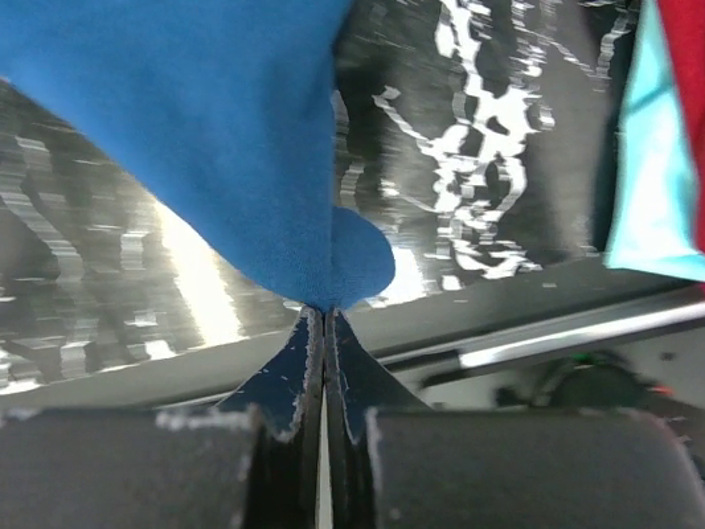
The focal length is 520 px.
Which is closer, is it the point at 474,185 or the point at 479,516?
the point at 479,516

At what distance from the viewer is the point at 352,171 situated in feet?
0.990

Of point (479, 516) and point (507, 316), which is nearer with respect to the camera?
point (479, 516)

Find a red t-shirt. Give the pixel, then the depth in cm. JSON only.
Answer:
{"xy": [696, 64], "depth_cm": 24.4}

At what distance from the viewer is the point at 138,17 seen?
0.250m

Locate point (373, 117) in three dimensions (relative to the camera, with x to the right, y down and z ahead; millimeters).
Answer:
(12, -84, 294)

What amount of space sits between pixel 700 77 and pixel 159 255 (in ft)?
0.995

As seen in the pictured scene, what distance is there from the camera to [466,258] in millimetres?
315

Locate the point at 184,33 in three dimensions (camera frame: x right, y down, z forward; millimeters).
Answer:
(-83, -114, 250)

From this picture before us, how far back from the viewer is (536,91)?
0.289 metres

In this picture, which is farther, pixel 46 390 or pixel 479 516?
pixel 46 390

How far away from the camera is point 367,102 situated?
0.956ft

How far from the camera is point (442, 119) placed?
0.963 ft

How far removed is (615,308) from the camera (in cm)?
33.3

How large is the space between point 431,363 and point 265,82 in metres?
0.198

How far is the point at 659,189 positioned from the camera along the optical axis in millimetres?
279

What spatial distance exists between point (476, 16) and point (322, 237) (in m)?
0.169

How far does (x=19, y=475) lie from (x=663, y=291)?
0.372 m
